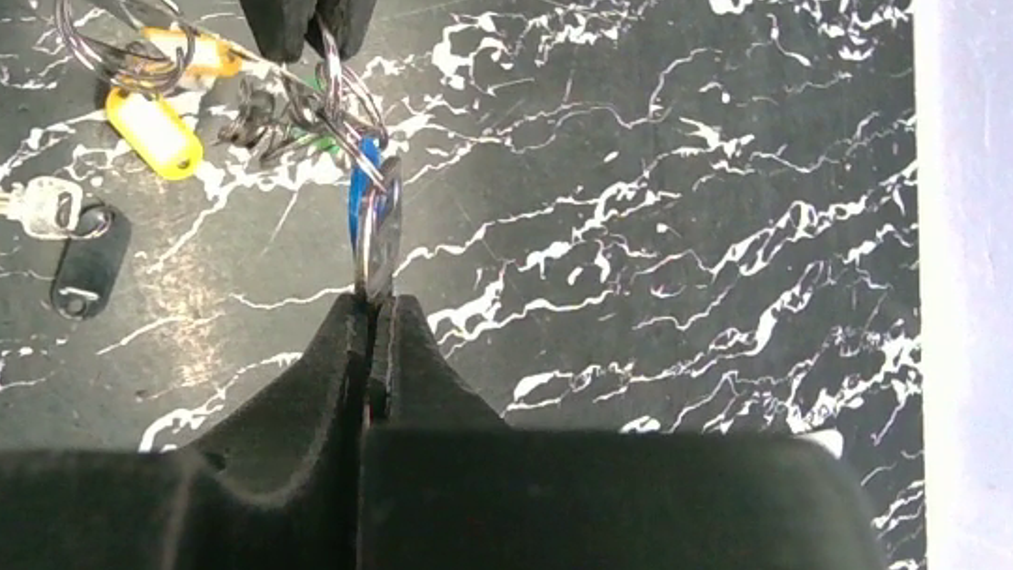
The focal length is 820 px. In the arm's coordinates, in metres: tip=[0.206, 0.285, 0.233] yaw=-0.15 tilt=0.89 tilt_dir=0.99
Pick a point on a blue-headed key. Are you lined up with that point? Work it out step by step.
Blue-headed key: pixel (359, 190)
Spot straight below the gripper: (155, 218)
Gap right in the image ≈ -0.007 m (measured parallel to the ground, though from here the point appears right of the landing spot)
Gap up in the image ≈ 0.023 m
Image right, in the arm's axes = (cos(yaw), sin(yaw)) = (cos(-0.15), sin(-0.15)) = (0.989, -0.149)
Image up, in the arm's axes = (-sin(yaw), cos(yaw)) = (0.149, 0.989)
Move = gap right · image right + gap up · image up = -0.007 · (0.989, -0.149) + 0.023 · (0.149, 0.989) = (-0.003, 0.024) m
New position = tip + move = (0.206, 0.285) + (-0.003, 0.024) = (0.203, 0.309) m
Distance to move = √((-0.003)² + 0.024²) = 0.024 m
Lined up (within 0.02 m)? 0.024 ≥ 0.02, so no
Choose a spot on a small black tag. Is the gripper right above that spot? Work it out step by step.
Small black tag: pixel (83, 259)
Spot straight below the gripper: (155, 218)
Gap right in the image ≈ -0.029 m
Gap up in the image ≈ -0.015 m
Image right, in the arm's axes = (cos(yaw), sin(yaw)) = (cos(-0.15), sin(-0.15)) = (0.989, -0.149)
Image up, in the arm's axes = (-sin(yaw), cos(yaw)) = (0.149, 0.989)
Move = gap right · image right + gap up · image up = -0.029 · (0.989, -0.149) + (-0.015) · (0.149, 0.989) = (-0.031, -0.011) m
New position = tip + move = (0.206, 0.285) + (-0.031, -0.011) = (0.175, 0.274) m
Distance to move = √((-0.031)² + (-0.011)²) = 0.033 m
Lined up (within 0.02 m)? 0.033 ≥ 0.02, so no
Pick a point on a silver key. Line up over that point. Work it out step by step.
Silver key: pixel (27, 205)
Spot straight below the gripper: (155, 218)
Gap right in the image ≈ -0.049 m
Gap up in the image ≈ 0.008 m
Image right, in the arm's axes = (cos(yaw), sin(yaw)) = (cos(-0.15), sin(-0.15)) = (0.989, -0.149)
Image up, in the arm's axes = (-sin(yaw), cos(yaw)) = (0.149, 0.989)
Move = gap right · image right + gap up · image up = -0.049 · (0.989, -0.149) + 0.008 · (0.149, 0.989) = (-0.047, 0.015) m
New position = tip + move = (0.206, 0.285) + (-0.047, 0.015) = (0.159, 0.300) m
Distance to move = √((-0.047)² + 0.015²) = 0.049 m
Lined up already (within 0.02 m)? 0.049 ≥ 0.02, so no
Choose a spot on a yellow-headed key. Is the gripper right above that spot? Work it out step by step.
Yellow-headed key: pixel (152, 137)
Spot straight below the gripper: (155, 218)
Gap right in the image ≈ -0.002 m
Gap up in the image ≈ 0.034 m
Image right, in the arm's axes = (cos(yaw), sin(yaw)) = (cos(-0.15), sin(-0.15)) = (0.989, -0.149)
Image up, in the arm's axes = (-sin(yaw), cos(yaw)) = (0.149, 0.989)
Move = gap right · image right + gap up · image up = -0.002 · (0.989, -0.149) + 0.034 · (0.149, 0.989) = (0.003, 0.034) m
New position = tip + move = (0.206, 0.285) + (0.003, 0.034) = (0.209, 0.319) m
Distance to move = √(0.003² + 0.034²) = 0.034 m
Lined up (within 0.02 m)? 0.034 ≥ 0.02, so no
